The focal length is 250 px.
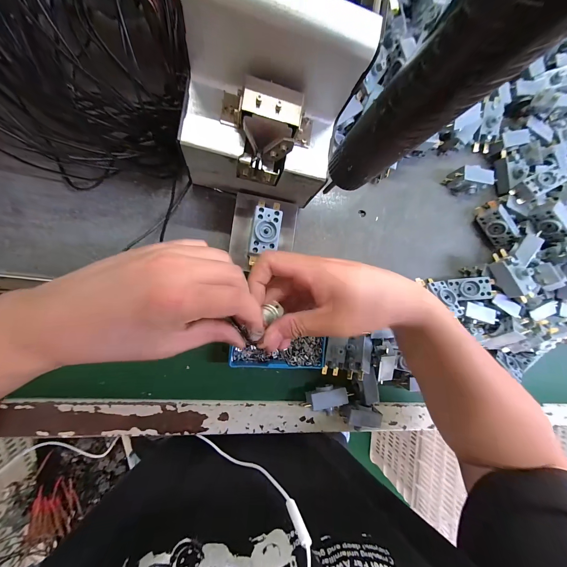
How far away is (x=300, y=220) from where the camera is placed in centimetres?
29.8

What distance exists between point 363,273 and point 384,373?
0.193 m

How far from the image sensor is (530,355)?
37.0 centimetres

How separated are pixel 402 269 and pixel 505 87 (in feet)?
0.921

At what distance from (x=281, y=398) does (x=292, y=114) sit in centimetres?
30.6

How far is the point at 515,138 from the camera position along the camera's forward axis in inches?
13.42

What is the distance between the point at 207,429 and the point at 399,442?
919 millimetres

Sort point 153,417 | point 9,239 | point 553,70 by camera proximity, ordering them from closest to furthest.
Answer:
1. point 9,239
2. point 153,417
3. point 553,70

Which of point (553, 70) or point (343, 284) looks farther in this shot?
point (553, 70)

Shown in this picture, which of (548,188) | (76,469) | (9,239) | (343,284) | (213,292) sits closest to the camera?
(213,292)

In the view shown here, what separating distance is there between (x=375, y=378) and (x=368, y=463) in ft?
3.208

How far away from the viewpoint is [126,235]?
260mm

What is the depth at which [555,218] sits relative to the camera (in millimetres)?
312

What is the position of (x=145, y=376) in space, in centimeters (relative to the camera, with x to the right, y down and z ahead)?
(-15.7, 10.6, 28.6)

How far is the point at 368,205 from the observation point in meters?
0.317

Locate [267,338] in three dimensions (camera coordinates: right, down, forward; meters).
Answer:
(-0.012, 0.042, 0.192)

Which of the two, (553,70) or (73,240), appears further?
(553,70)

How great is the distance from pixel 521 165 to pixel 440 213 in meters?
0.116

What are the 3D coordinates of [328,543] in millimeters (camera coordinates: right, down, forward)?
(38, 217, 209)

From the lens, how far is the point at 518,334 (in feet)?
1.008

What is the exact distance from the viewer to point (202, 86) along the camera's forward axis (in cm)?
20.0

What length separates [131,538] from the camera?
0.204 meters

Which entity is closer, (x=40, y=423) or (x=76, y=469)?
(x=40, y=423)
